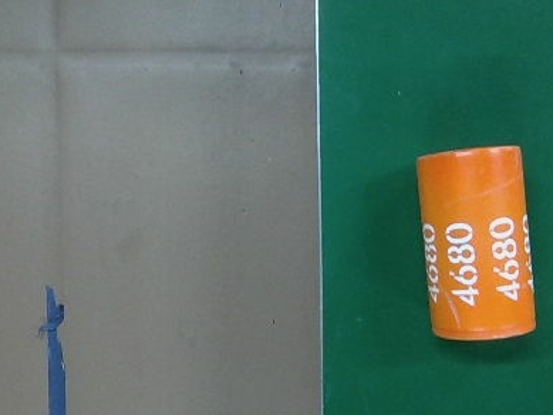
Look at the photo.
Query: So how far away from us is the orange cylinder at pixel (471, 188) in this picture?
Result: Its depth is about 0.285 meters.
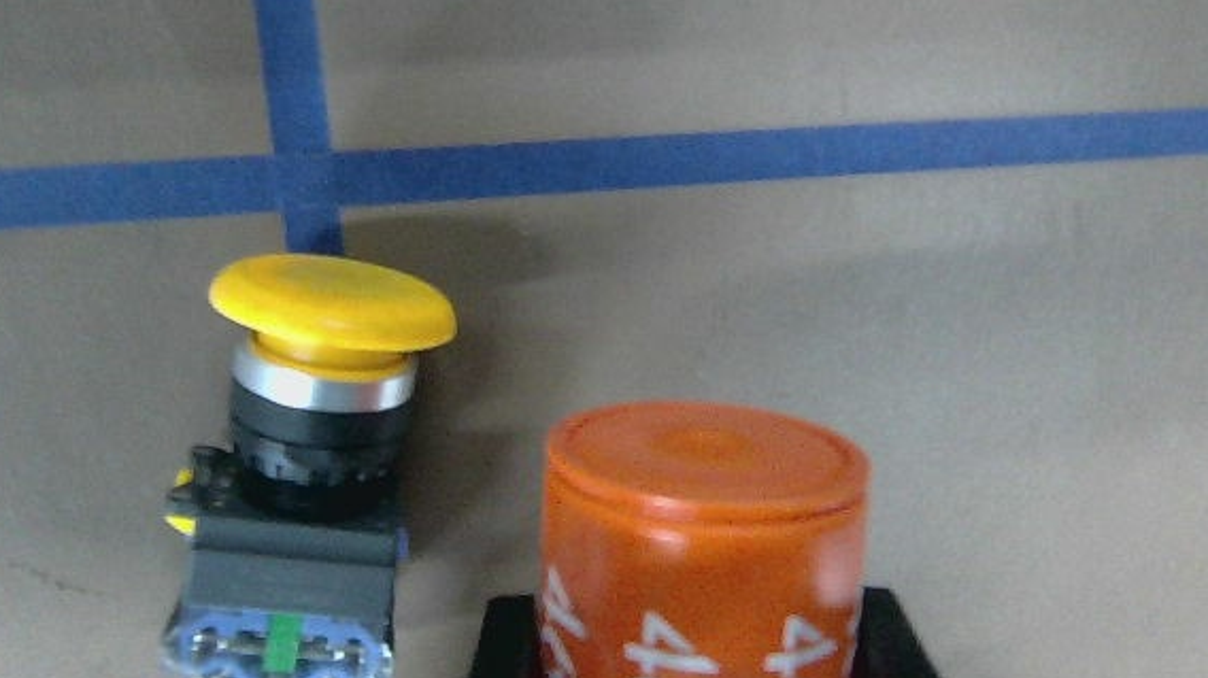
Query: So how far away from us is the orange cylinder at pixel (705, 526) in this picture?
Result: Its depth is about 0.124 meters.
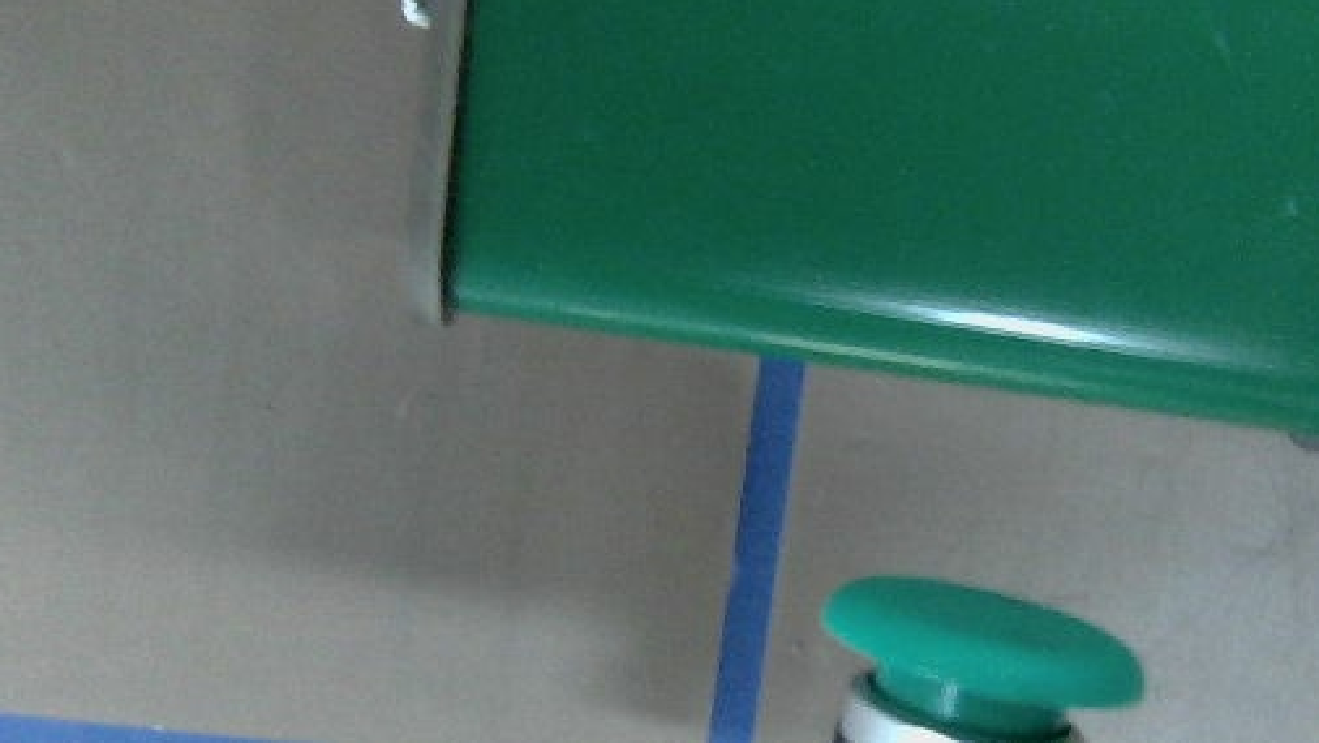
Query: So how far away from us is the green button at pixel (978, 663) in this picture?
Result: Its depth is about 0.146 meters.
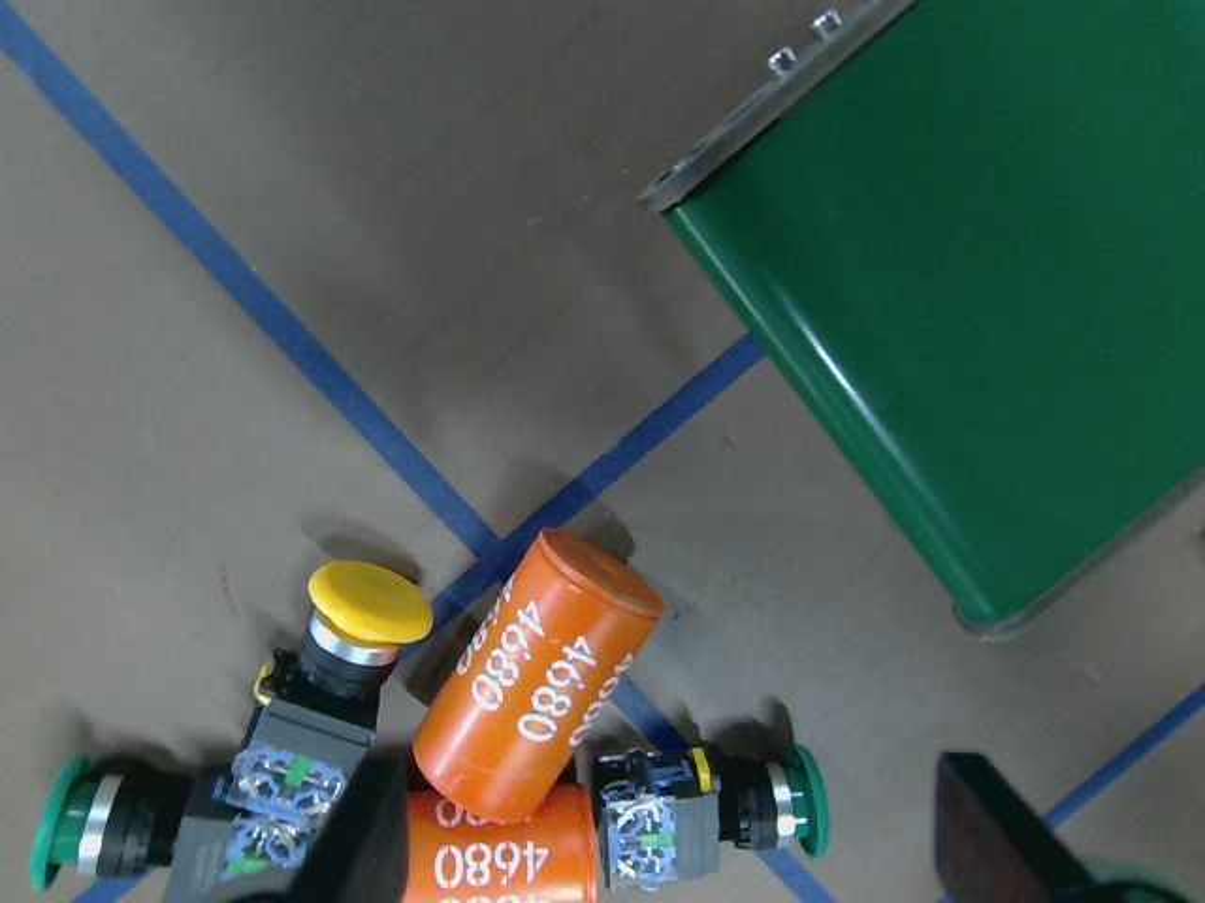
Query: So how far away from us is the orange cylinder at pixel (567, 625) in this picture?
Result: Its depth is about 0.238 meters.
